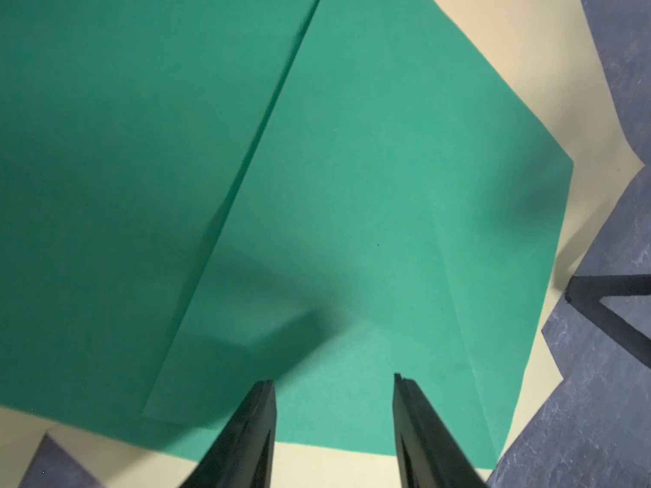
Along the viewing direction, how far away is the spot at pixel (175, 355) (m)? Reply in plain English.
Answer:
The camera is separated from the spot at pixel (175, 355) by 0.098 m.
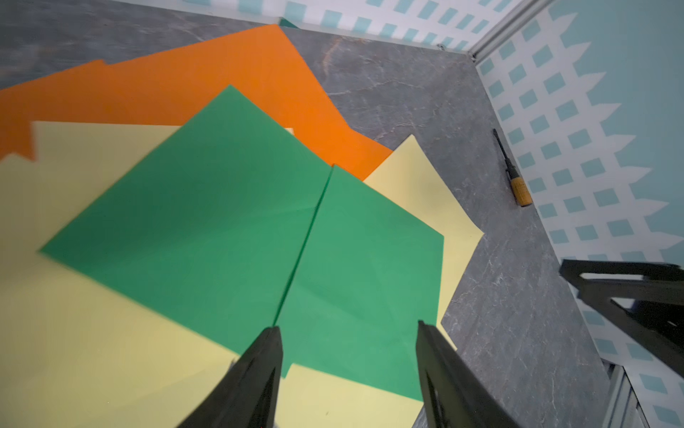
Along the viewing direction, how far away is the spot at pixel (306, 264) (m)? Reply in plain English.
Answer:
The camera is separated from the spot at pixel (306, 264) by 0.240 m.
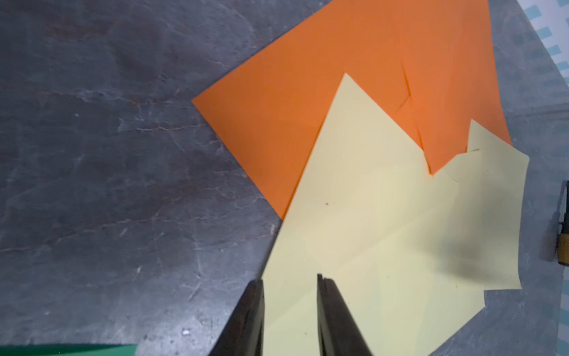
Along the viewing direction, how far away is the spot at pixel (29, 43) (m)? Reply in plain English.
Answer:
The camera is separated from the spot at pixel (29, 43) by 0.095 m.
